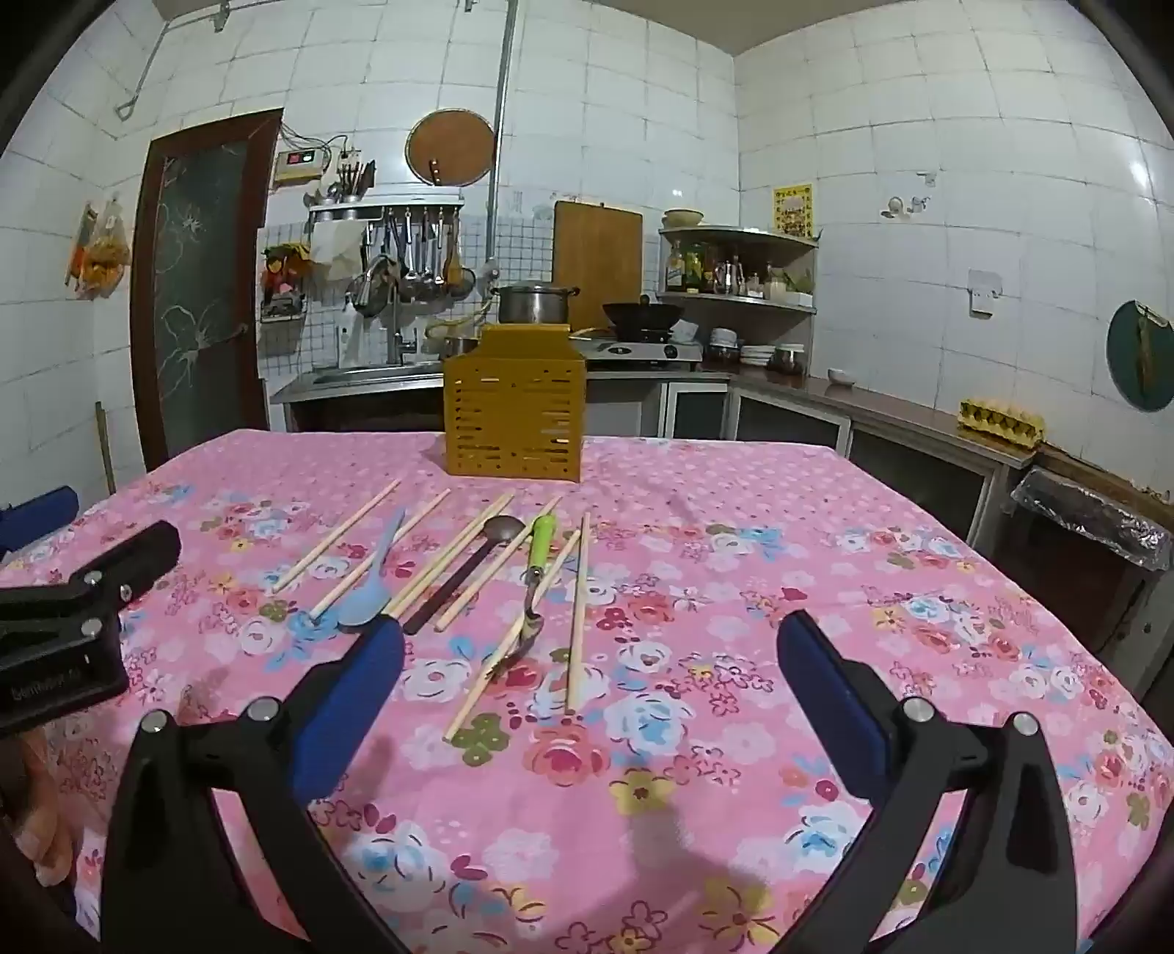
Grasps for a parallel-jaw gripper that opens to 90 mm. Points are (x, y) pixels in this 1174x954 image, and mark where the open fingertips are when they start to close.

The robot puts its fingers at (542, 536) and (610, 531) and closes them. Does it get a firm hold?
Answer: No

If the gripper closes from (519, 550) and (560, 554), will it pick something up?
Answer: Yes

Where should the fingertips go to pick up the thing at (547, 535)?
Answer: [[517, 546], [564, 550]]

